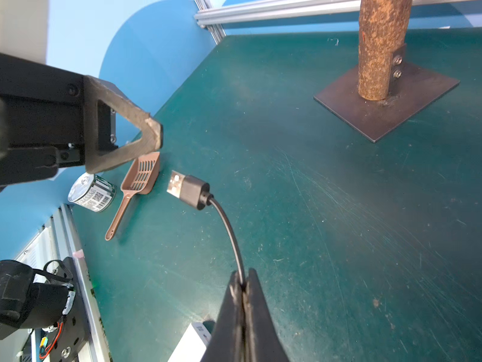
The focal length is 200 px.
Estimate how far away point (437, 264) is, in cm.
20.8
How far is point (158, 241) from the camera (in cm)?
38.3
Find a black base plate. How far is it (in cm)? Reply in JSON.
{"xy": [374, 117], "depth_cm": 31.9}
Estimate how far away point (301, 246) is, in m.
0.272
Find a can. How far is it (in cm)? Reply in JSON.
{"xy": [91, 194], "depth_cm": 47.3}
